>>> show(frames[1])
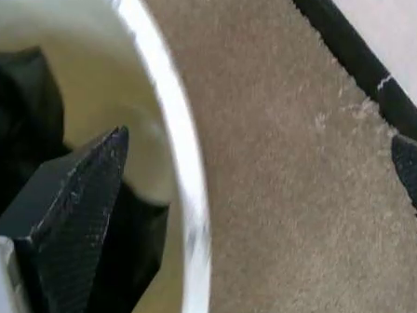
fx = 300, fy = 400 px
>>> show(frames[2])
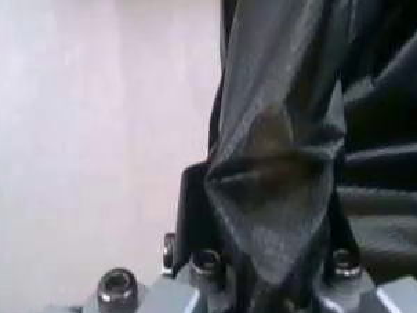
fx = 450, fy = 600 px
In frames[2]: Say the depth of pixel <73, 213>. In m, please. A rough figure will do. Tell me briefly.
Depth: 0.47 m.
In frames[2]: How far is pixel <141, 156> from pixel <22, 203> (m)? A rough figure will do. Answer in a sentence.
The distance is about 0.12 m.
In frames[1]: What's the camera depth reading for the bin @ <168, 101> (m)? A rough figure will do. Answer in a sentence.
I'd say 0.12 m.
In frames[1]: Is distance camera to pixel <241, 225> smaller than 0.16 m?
nope
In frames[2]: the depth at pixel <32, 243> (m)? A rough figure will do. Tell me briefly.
Roughly 0.47 m.
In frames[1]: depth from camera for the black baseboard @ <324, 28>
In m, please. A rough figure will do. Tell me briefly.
Depth: 0.37 m.
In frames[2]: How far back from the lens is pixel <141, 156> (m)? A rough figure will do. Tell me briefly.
Maybe 0.47 m.
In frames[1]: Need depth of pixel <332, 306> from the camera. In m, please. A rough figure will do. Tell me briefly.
Close to 0.38 m.
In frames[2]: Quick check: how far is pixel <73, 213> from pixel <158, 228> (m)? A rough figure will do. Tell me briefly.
Looks like 0.10 m.
